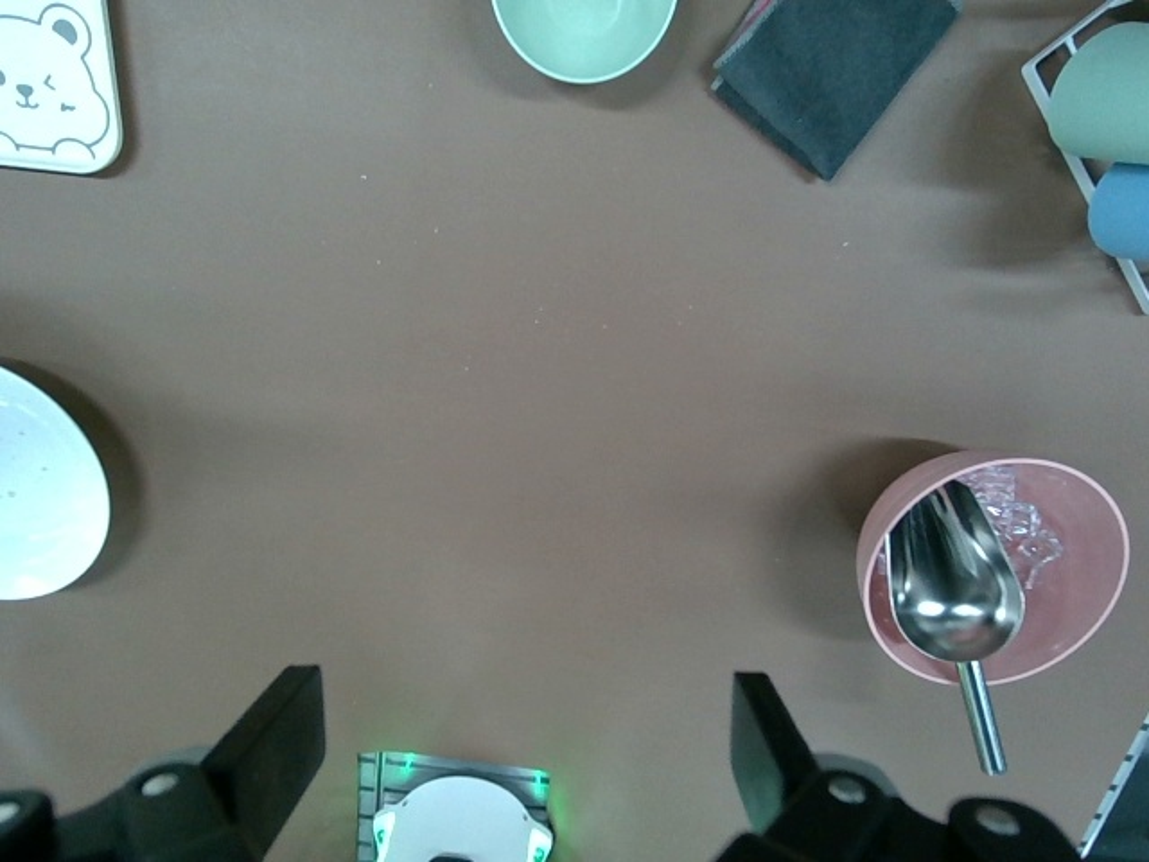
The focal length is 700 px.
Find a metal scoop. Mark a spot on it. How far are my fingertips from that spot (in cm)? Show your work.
Where the fingertips would meet: pixel (533, 686), depth ≈ 16.4 cm
Metal scoop: pixel (956, 588), depth ≈ 54.5 cm
Ahead = object depth - fingertip depth = 54.5 - 16.4 = 38.1 cm
Right of the fingertips ≈ 30.8 cm
Down from the fingertips ≈ 6.2 cm
Straight-line distance = sqrt(ahead^2 + right^2 + down^2) = sqrt(38.1^2 + 30.8^2 + 6.2^2) = 49.4 cm
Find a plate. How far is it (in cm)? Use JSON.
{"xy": [54, 483], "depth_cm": 60.2}
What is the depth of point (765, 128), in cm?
49.8
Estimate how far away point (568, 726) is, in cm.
69.1
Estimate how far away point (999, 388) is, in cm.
57.0
